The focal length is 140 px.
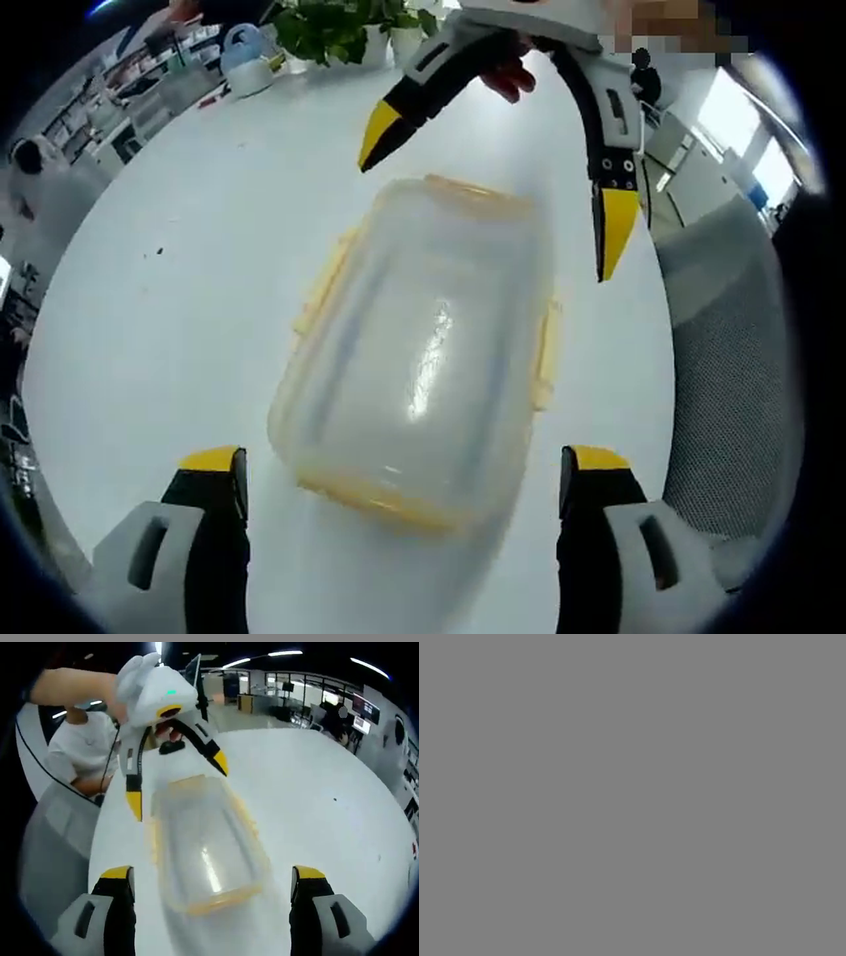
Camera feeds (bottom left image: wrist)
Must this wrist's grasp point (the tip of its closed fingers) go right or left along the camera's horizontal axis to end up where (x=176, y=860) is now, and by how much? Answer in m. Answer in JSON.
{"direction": "left", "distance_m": 0.068}

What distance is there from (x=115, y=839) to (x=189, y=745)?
411mm

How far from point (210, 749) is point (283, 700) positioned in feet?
16.015

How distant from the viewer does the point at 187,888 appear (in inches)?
6.61

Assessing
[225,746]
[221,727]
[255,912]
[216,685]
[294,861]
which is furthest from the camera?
[216,685]

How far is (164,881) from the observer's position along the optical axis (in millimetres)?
176

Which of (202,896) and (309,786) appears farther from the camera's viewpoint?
(309,786)

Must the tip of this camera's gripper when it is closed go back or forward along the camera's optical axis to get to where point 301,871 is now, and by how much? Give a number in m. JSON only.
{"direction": "back", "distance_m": 0.043}

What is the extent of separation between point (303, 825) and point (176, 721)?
0.277m

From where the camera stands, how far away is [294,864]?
17.4cm

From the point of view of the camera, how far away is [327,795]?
0.858 ft

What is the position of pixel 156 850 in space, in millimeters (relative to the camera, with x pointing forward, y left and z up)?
(214, 95, -80)

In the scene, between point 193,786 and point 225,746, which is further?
point 225,746

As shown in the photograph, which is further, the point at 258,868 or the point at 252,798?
the point at 252,798

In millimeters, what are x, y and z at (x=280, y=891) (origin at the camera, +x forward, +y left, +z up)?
(149, -96, -124)

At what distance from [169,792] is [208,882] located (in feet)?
0.704

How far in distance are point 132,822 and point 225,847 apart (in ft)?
0.636

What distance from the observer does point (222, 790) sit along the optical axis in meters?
0.299

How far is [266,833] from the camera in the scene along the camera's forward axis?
8.58 inches

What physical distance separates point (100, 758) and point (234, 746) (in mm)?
704

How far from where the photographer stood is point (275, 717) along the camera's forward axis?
11.748 feet

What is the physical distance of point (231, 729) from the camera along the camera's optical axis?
2648 mm

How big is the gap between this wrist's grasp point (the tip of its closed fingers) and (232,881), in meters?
0.071

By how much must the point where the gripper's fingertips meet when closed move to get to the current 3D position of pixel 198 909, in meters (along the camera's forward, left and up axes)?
(0.018, 0.030, -0.087)

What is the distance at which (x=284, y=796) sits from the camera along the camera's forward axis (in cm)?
27.4

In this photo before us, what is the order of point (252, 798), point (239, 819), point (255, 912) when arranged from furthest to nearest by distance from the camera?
point (252, 798), point (239, 819), point (255, 912)

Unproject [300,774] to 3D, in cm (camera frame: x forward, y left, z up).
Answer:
(32.3, -24.4, 8.1)
